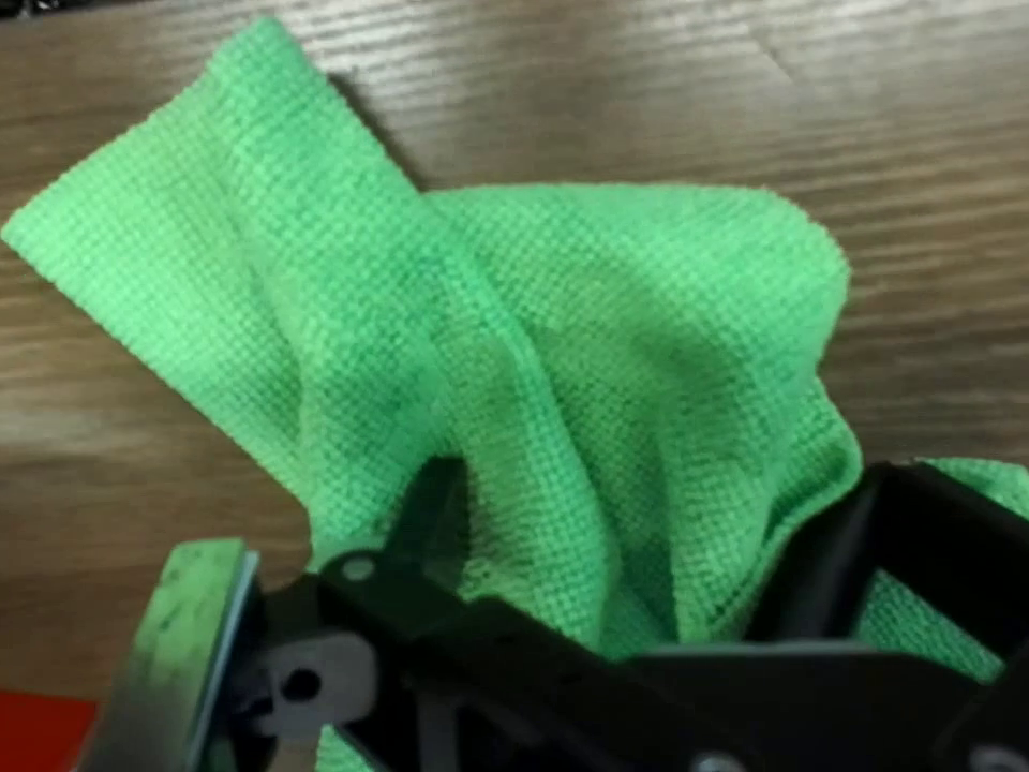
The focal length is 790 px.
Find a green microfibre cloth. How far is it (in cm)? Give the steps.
Location: (566, 333)
Opposite edges: (33, 200), (852, 484)
Apparent size = √((852 − 33)² + (484 − 200)²) = 867 px
Real size ≈ 16.0 cm
Distance = focal length × real size / apparent size = 790 × 16.0 / 867 = 14.6 cm
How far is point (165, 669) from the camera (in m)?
0.09
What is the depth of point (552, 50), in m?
0.15
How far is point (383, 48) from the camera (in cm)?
15.1
